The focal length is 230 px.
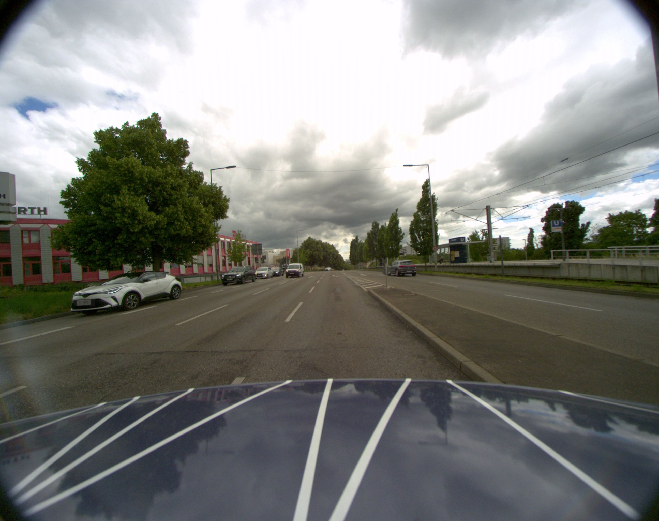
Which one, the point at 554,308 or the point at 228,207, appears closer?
the point at 554,308

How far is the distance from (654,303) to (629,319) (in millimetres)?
3255

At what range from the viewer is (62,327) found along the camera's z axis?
7.37 meters

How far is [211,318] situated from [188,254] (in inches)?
478

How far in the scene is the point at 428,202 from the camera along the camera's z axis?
84.4 feet

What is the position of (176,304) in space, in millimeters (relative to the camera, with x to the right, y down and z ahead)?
(-7072, 1885, 10574)

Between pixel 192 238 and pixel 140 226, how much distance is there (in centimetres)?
371

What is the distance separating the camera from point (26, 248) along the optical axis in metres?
24.5

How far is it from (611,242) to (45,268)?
207 ft

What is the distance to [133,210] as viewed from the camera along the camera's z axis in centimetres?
1208

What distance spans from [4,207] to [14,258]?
43.0 ft

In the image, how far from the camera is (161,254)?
1694 centimetres

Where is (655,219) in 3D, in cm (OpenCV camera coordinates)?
(4113, -556, 2931)

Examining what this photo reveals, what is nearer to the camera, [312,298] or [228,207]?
[312,298]

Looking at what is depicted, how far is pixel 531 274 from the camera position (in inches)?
753

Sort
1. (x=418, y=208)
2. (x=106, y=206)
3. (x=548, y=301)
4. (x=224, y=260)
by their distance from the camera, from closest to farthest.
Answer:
(x=548, y=301)
(x=106, y=206)
(x=418, y=208)
(x=224, y=260)

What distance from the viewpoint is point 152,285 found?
33.7ft

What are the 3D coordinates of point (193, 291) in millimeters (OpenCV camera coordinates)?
(-10070, 2054, 16959)

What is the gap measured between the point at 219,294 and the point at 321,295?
6.67m

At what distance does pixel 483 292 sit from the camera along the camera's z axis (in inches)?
424

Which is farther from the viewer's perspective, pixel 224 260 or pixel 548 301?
pixel 224 260

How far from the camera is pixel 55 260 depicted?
25.5m

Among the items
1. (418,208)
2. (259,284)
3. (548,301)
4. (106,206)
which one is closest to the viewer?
(548,301)
